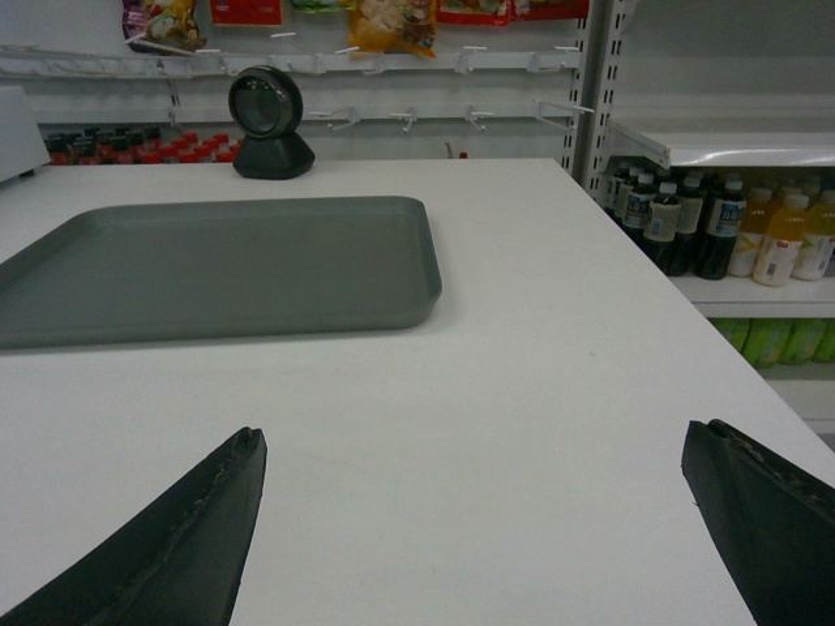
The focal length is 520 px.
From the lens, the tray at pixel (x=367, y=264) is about 45.3 cm away.
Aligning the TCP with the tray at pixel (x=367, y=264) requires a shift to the left.
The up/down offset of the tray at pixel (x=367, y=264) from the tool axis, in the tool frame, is 11.5 cm down.
